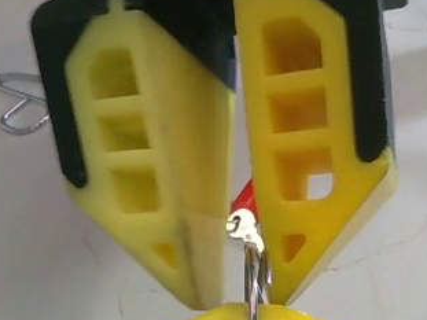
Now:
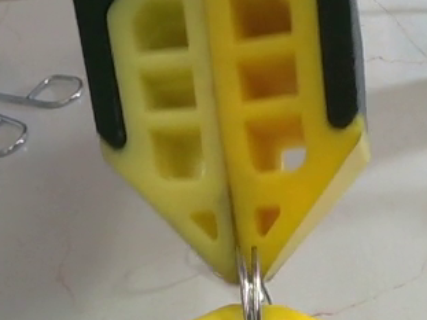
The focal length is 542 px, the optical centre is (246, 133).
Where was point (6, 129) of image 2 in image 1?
[32, 108]
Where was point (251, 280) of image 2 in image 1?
moved
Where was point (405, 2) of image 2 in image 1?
out of view
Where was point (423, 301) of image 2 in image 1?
[424, 256]
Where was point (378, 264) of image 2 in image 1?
[382, 223]
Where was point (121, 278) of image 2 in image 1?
hidden
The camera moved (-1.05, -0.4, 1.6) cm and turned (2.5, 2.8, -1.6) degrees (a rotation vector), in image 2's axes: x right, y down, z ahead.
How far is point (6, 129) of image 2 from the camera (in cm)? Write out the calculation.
Match in image 1: (32, 108)
Lens distortion: small
With the camera's turn undone = (32, 108) rotated by (-2.5, -2.8, 1.6) degrees = (2, 125)
Shift in x = 2 - 6 = -4 px, too small to triangulate
Depth ≈ 43.2 cm
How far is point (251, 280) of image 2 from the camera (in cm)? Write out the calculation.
Match in image 1: it moved, so can't triangulate
Depth ≈ 9.9 cm
